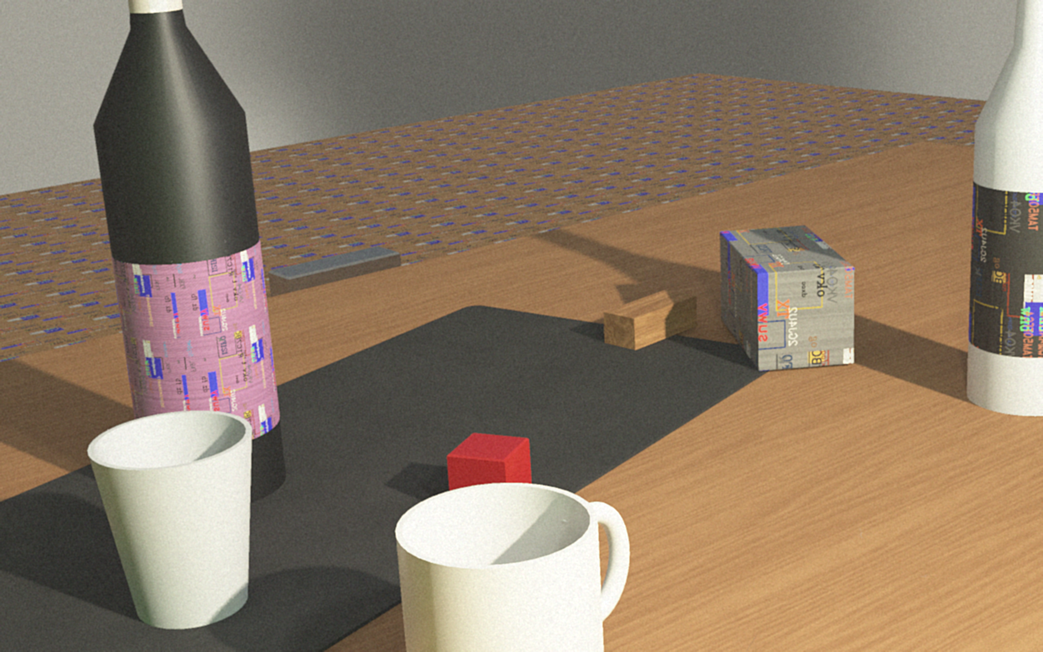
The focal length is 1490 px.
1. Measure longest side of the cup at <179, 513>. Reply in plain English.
The true length of the cup at <179, 513>, not its pixel size, is 11.4cm.
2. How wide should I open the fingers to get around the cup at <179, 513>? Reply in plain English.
The cup at <179, 513> is approximately 6.9cm in width.
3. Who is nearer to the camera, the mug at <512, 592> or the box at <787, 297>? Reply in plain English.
Between the mug at <512, 592> and the box at <787, 297>, the lens is nearest to the mug.
